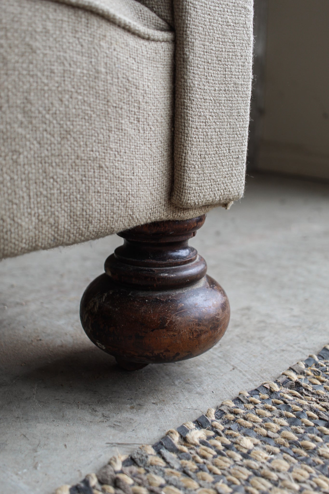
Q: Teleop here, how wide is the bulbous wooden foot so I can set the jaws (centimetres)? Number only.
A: 9.8
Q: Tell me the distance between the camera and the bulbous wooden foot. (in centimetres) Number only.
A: 52.2
